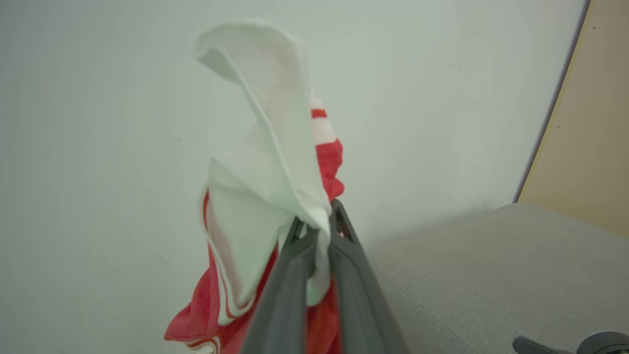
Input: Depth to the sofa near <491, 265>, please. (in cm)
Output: About 58.9 centimetres.
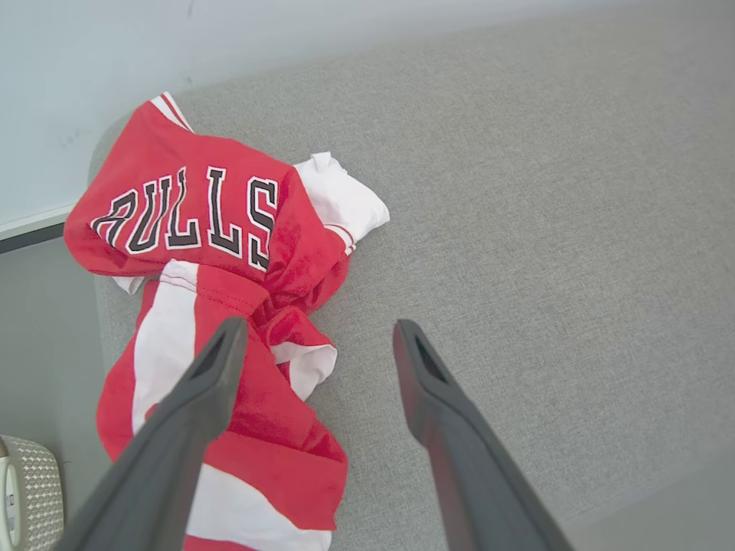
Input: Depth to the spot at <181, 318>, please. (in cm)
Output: About 17.5 centimetres.
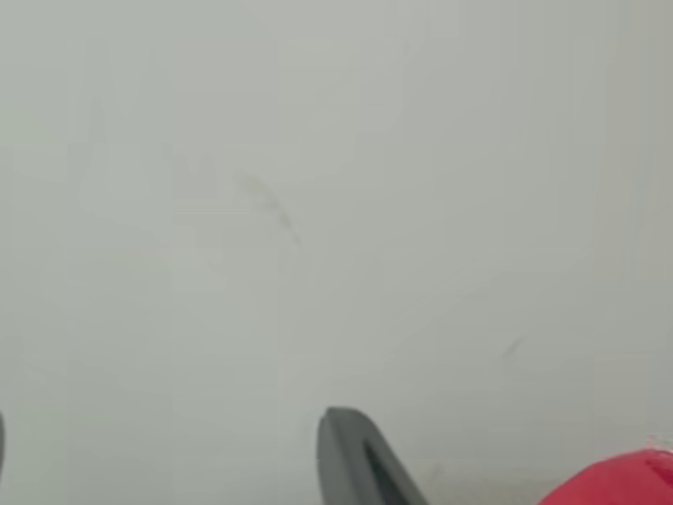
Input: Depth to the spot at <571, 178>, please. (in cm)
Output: About 50.8 centimetres.
